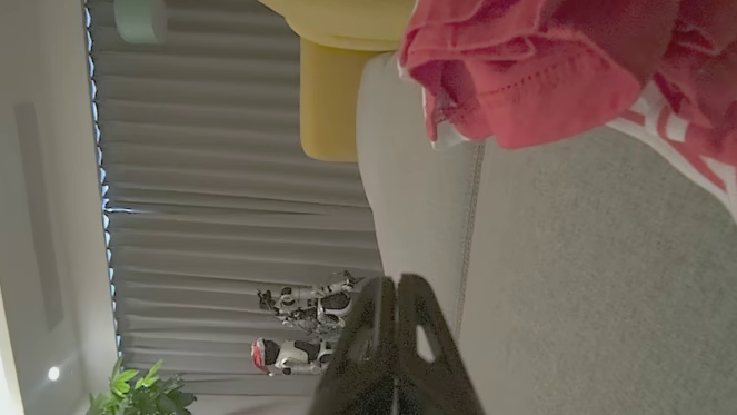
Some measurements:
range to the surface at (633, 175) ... 20.2 cm
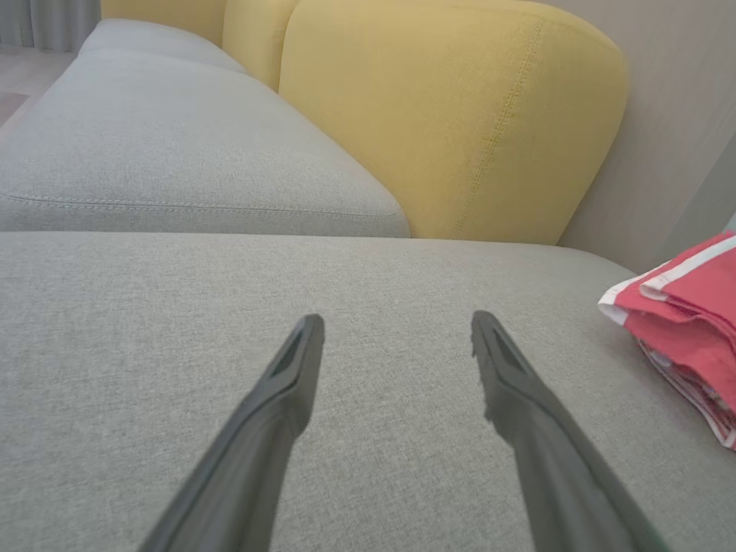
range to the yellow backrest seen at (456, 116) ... 58.5 cm
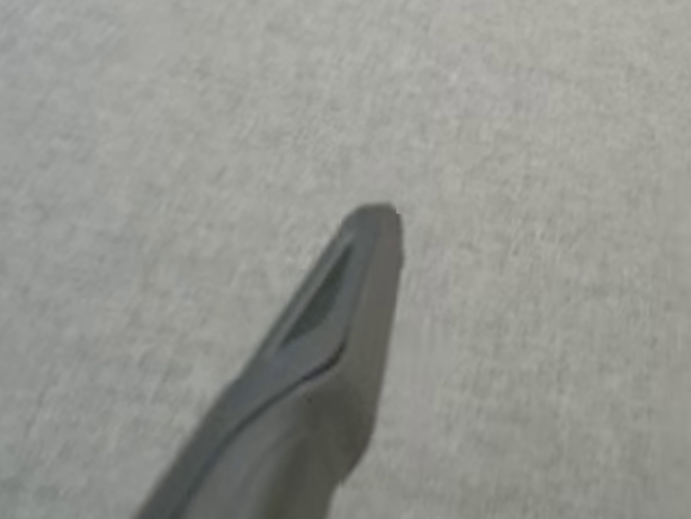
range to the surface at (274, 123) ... 20.2 cm
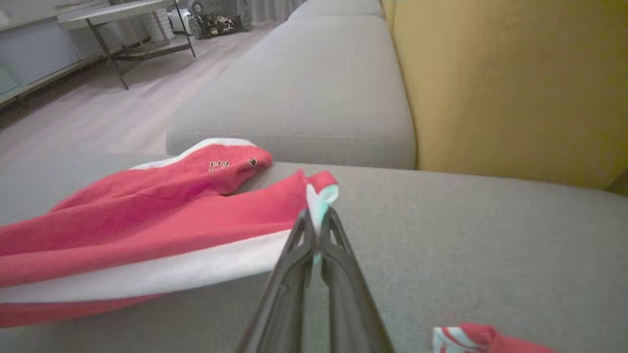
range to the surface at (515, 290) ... 19.5 cm
